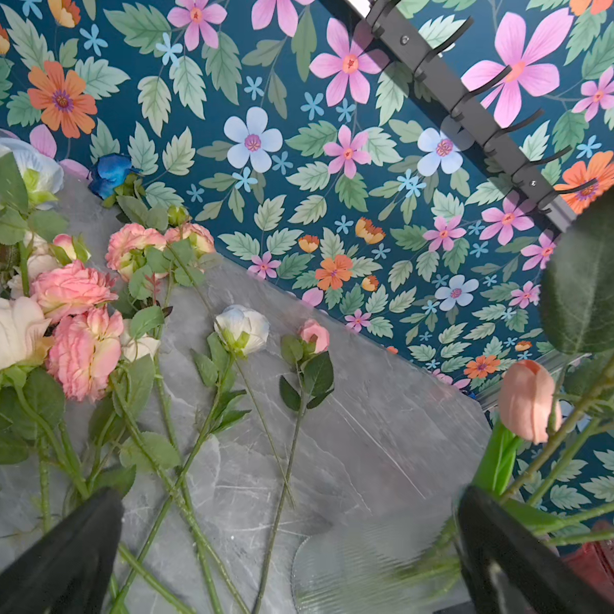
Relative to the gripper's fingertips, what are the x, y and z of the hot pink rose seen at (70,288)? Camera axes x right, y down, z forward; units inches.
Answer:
(-7.6, -2.6, 7.9)
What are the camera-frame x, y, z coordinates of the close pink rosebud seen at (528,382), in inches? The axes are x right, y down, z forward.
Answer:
(5.4, 1.6, 7.9)
